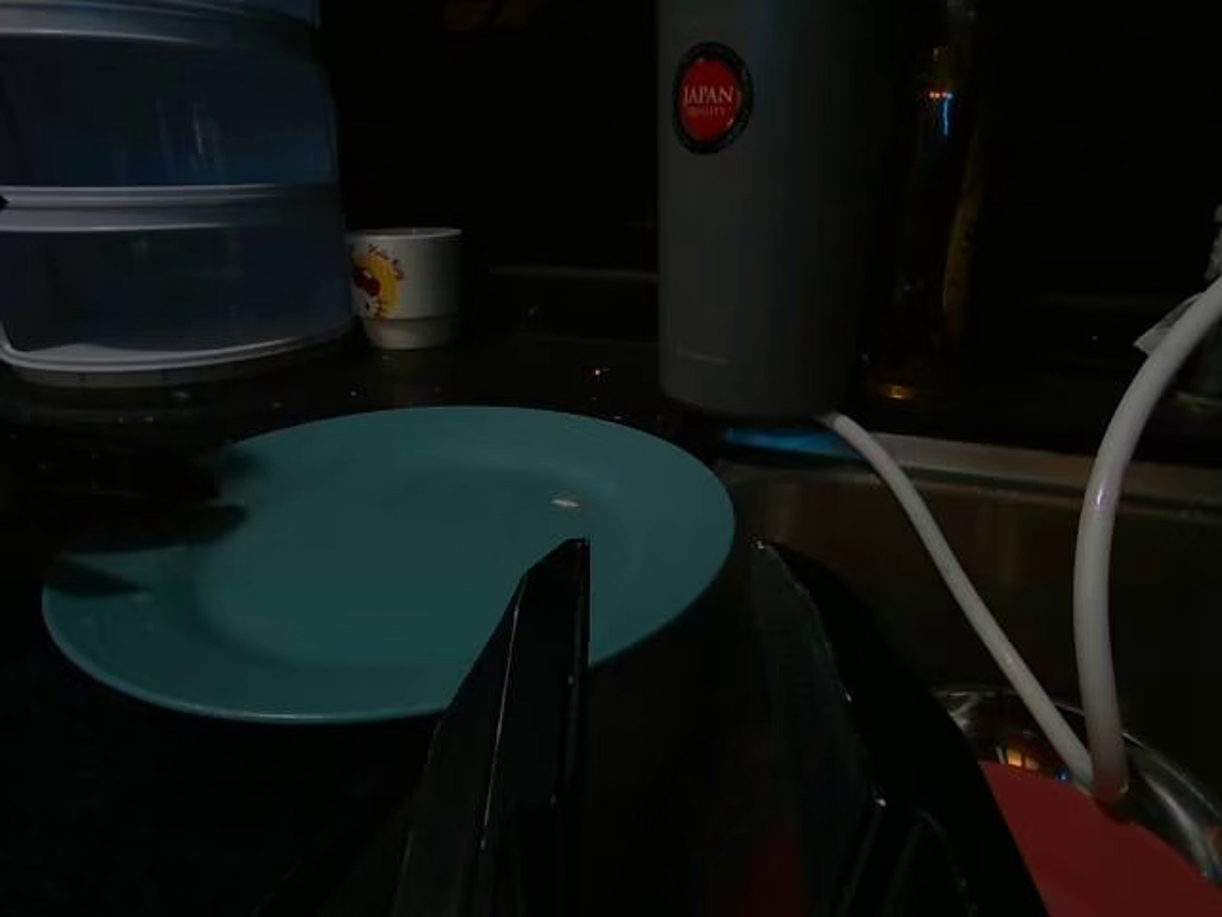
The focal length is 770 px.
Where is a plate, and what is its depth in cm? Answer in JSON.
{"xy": [384, 556], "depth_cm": 25.6}
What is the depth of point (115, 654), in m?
0.188
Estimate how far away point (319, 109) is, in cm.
51.7
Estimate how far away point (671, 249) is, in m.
0.414
